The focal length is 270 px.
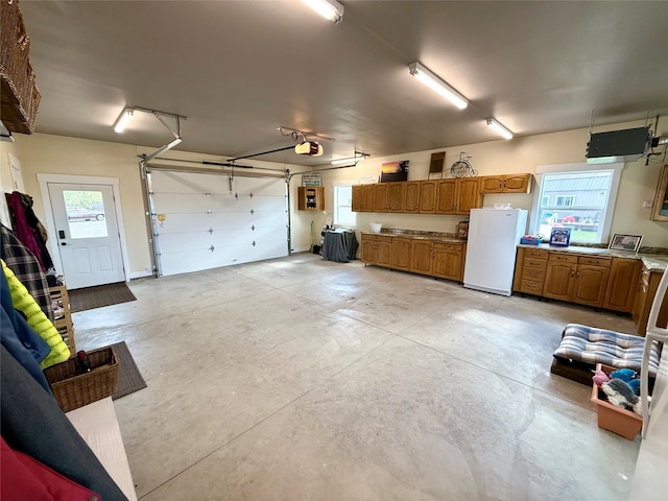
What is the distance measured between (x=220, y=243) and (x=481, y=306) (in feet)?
19.3

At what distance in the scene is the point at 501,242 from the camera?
460 cm

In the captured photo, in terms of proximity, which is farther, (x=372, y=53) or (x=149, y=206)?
(x=149, y=206)

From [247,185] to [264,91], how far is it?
4.53 m

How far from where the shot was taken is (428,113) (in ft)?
11.4

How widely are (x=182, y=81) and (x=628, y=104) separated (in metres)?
4.94

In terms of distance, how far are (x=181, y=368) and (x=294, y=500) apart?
1751mm

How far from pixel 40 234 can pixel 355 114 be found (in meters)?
4.31

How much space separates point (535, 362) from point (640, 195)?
3201 mm

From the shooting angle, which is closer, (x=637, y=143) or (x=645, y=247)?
(x=637, y=143)

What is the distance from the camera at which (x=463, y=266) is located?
519 cm

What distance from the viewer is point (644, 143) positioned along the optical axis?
3119 mm

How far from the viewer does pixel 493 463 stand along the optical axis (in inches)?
66.0

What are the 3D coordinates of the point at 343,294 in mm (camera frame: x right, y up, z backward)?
(173, -774, -4734)

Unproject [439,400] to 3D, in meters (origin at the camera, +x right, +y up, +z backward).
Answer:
(0.86, -1.22, -2.21)

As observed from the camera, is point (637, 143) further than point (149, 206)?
No

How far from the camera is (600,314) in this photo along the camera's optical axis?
390cm

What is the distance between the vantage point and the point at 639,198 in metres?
3.85

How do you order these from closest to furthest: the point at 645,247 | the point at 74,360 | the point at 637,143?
the point at 74,360
the point at 637,143
the point at 645,247

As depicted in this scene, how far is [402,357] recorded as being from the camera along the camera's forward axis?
2.81m

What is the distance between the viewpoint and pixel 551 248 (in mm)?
4238

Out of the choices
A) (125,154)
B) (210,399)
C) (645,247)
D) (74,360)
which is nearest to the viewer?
(74,360)

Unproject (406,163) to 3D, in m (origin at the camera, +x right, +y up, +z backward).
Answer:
(1.68, 2.02, -6.29)
